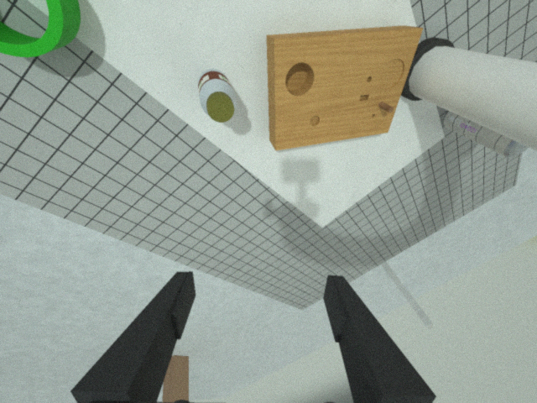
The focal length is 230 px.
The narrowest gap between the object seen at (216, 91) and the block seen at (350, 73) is 5.6 cm.
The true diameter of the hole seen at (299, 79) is 4.1 cm.
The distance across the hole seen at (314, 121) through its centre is 1.6 cm.
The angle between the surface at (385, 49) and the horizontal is 0 deg.
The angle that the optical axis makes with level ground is 46 deg.
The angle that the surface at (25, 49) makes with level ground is 0 deg.
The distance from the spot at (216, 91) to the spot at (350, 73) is 19.4 cm.
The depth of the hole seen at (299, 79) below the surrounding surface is 2.6 cm.
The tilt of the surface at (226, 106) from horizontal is 0 deg.
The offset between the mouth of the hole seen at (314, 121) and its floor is 0.6 cm.
